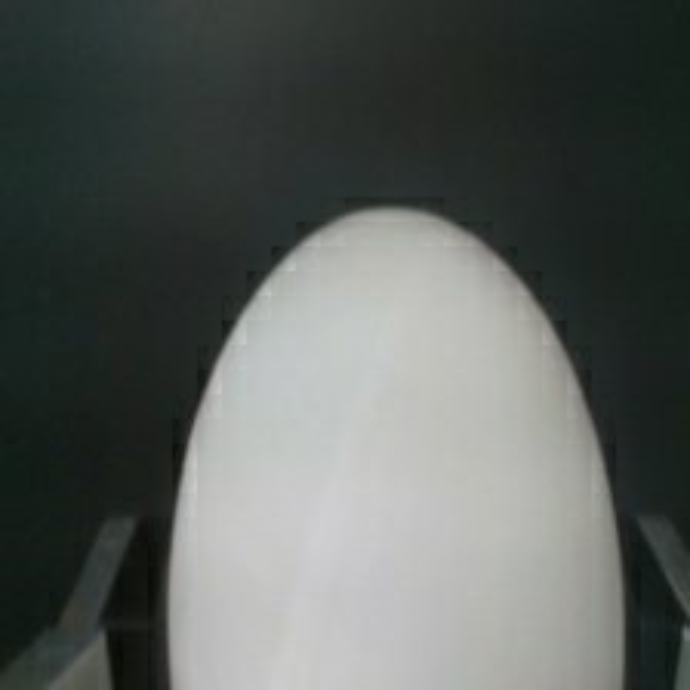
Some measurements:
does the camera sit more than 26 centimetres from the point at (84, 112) no
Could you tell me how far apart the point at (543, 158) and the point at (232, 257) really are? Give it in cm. approximately 8.2 centimetres
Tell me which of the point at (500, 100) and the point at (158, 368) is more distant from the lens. the point at (158, 368)
